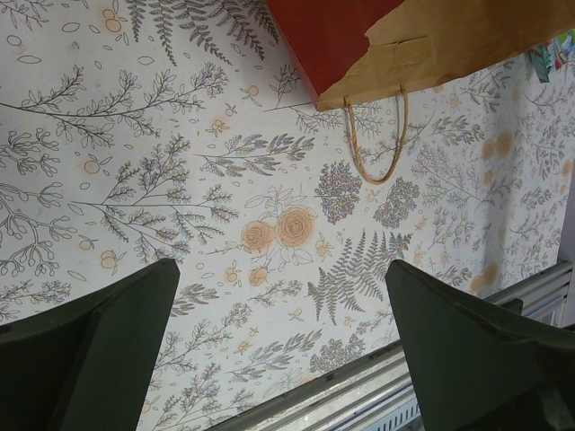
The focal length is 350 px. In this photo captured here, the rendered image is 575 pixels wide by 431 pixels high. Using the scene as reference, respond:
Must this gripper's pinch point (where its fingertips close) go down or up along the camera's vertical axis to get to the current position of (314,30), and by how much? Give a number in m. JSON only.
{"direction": "up", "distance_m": 0.122}

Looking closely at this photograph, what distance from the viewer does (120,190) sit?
24.8 centimetres

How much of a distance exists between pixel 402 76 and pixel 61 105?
30.2cm

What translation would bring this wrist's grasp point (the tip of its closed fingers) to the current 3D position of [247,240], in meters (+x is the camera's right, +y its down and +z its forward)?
(-0.033, -0.001, 0.161)

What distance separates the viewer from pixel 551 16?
293mm

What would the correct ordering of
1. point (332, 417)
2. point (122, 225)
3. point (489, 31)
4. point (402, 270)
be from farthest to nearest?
1. point (332, 417)
2. point (489, 31)
3. point (122, 225)
4. point (402, 270)

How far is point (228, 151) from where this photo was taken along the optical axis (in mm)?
284

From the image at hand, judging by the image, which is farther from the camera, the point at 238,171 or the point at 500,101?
the point at 500,101

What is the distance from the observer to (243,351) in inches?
13.07

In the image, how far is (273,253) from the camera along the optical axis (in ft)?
1.07

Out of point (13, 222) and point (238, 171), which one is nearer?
point (13, 222)

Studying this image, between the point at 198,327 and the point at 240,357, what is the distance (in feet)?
0.19

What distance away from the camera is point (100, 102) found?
230 mm

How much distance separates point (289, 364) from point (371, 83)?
0.30 m

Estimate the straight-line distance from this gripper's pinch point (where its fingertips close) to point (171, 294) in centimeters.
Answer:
4.6

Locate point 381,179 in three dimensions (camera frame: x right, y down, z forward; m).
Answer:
(0.100, -0.045, 0.380)

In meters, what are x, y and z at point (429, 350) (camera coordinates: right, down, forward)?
(0.043, 0.040, 0.106)

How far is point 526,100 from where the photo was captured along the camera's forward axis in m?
0.50

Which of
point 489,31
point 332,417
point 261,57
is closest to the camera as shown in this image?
point 261,57

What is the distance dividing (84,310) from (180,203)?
7.51 inches

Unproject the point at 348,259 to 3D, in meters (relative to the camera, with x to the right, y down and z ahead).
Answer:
(0.063, 0.042, 0.379)

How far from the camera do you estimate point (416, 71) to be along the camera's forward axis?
0.36m

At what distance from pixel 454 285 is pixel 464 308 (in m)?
0.46

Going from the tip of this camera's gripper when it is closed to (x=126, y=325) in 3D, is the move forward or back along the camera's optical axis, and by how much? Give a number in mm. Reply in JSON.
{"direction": "back", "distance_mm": 47}

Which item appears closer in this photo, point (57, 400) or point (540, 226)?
point (57, 400)

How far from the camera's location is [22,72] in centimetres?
20.7

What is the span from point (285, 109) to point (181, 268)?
0.528 ft
